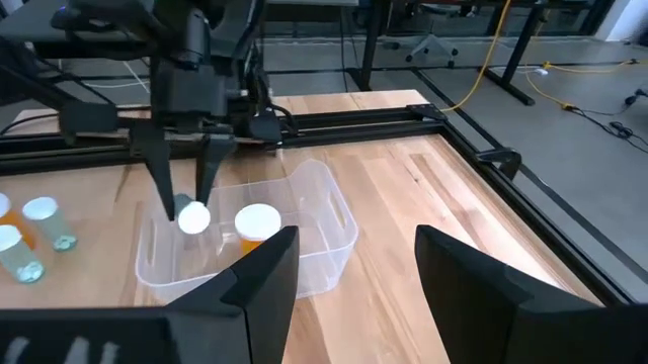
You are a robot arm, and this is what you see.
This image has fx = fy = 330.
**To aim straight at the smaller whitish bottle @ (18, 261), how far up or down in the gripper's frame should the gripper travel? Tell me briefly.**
12.4 cm down.

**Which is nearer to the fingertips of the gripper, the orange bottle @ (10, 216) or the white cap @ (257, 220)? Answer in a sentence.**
Closest is the white cap.

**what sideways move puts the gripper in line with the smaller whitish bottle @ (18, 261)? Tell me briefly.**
Maybe 31.0 cm left.

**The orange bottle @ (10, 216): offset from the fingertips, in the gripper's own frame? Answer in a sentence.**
The gripper should go 32.5 cm left, 8.7 cm down and 18.7 cm forward.

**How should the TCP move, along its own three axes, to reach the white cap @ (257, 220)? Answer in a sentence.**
The TCP reaches the white cap @ (257, 220) after a tool-frame translation of 8.2 cm left, 9.0 cm down and 18.6 cm forward.

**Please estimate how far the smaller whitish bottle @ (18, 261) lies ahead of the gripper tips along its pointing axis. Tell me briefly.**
16.6 cm more.

